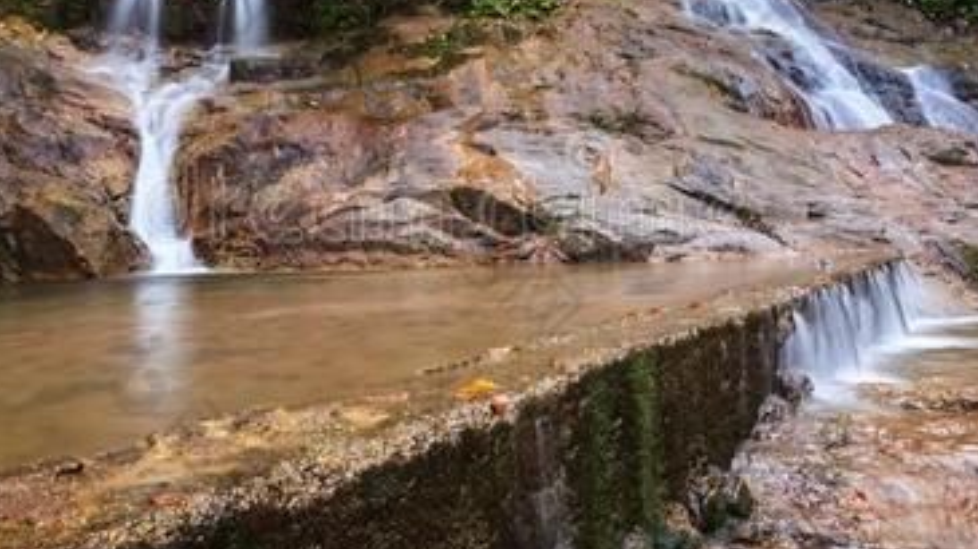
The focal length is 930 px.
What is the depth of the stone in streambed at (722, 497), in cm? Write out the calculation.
Opposite edges: (684, 502), (753, 501)
Physical size ≈ 24.3 cm
Apparent size = √((753 - 684)² + (502 - 501)²) = 69 px
Depth = focal length · physical size / apparent size = 930 · 24.3 / 69 = 327.5 cm
